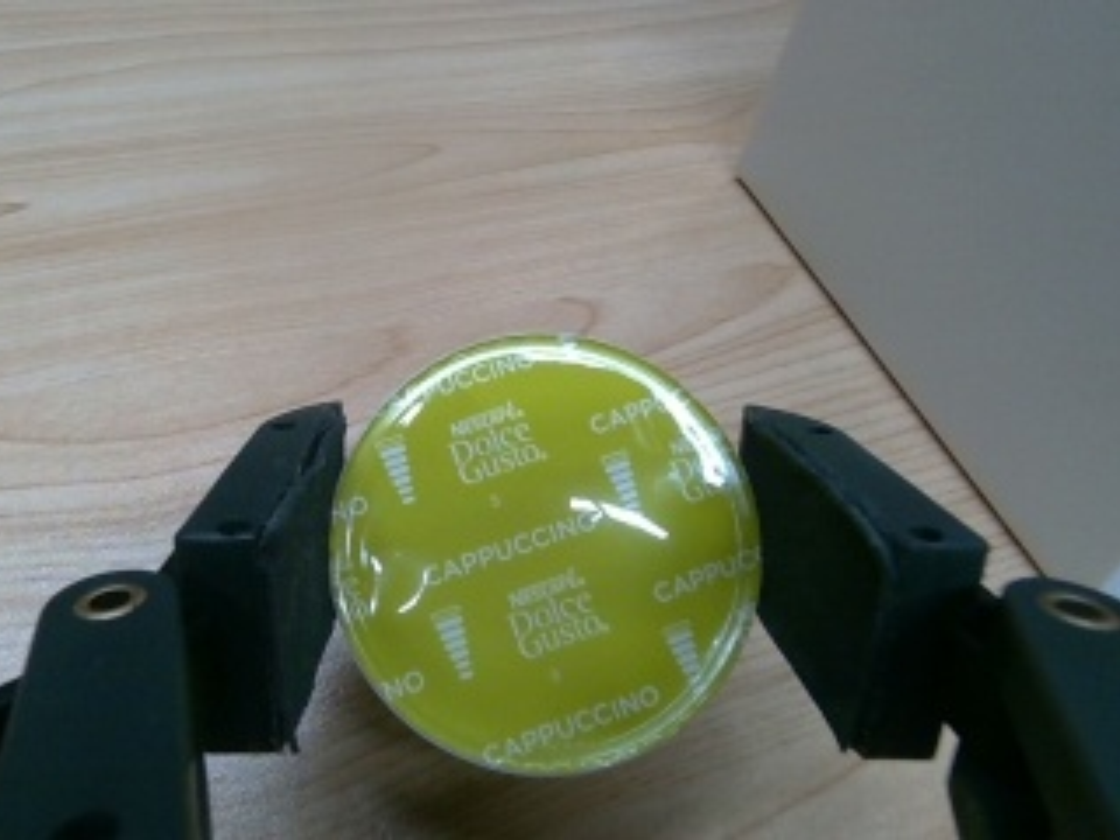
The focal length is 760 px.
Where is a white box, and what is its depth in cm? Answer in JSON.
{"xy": [974, 169], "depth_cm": 13.1}
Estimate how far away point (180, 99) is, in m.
0.200
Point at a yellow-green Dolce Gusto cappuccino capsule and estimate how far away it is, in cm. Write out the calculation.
Position in the image: (544, 530)
Edges: (546, 337), (546, 775)
Size in the image = 775 − 337 = 438 px
Real size ≈ 4.8 cm
Depth = focal length × real size ÷ size in the image = 760 × 4.8 ÷ 438 = 8.3 cm
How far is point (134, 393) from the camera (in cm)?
14.3
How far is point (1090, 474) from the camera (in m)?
0.122
